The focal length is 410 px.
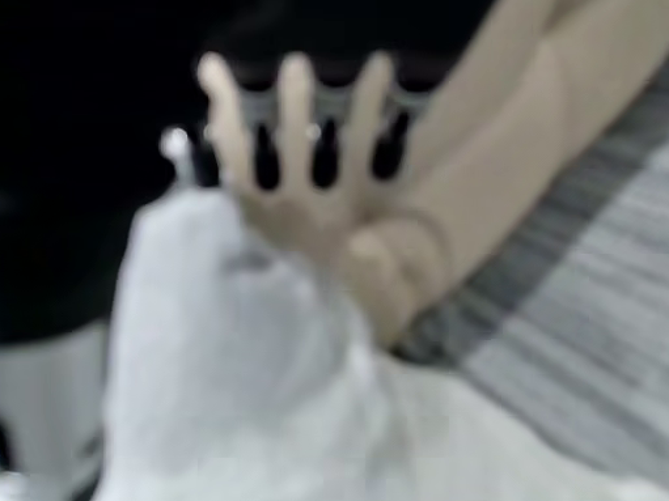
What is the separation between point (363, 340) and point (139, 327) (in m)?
0.071

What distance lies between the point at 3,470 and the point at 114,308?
0.050 meters

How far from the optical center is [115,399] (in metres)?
0.107

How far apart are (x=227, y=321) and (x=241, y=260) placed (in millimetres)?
18

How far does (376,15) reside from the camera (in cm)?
6.5

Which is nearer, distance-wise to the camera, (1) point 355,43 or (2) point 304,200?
(1) point 355,43

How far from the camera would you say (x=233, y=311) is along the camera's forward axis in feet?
0.383

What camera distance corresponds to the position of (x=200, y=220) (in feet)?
0.397

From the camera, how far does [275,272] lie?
0.123 m

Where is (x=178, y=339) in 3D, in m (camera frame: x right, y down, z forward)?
(-0.043, 0.025, 0.111)

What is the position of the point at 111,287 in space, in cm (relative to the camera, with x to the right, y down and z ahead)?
(-5.0, 0.8, 9.0)

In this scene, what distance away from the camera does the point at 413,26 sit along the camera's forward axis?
68 mm

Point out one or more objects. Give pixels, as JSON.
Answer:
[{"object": "white cushion", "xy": [296, 411]}]

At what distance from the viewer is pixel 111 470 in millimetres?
105

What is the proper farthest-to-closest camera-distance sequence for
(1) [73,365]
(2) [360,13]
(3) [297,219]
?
1. (3) [297,219]
2. (1) [73,365]
3. (2) [360,13]

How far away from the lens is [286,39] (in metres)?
0.066

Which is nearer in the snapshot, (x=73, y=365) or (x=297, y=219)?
(x=73, y=365)

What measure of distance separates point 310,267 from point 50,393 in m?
0.079
